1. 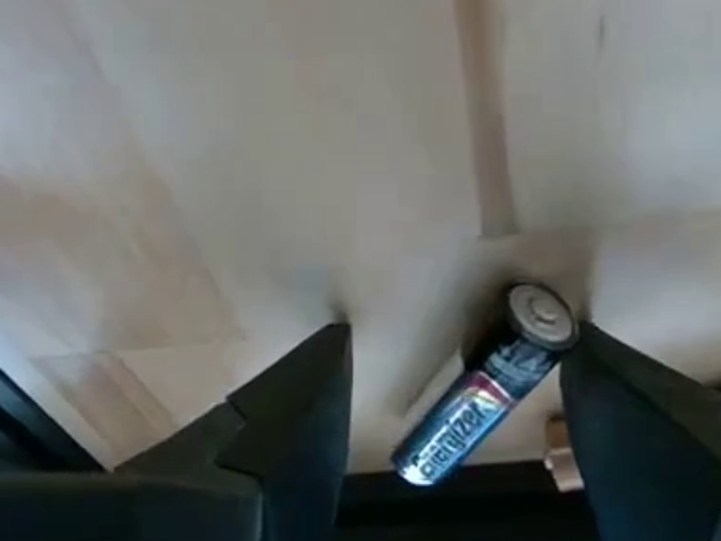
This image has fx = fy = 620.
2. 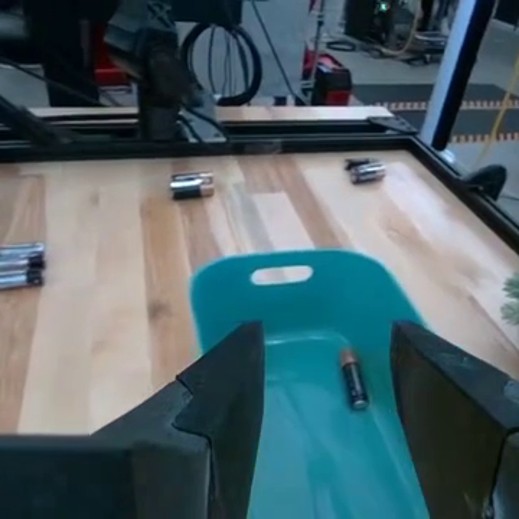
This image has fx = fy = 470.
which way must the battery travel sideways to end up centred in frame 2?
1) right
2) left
1
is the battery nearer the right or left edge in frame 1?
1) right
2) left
1
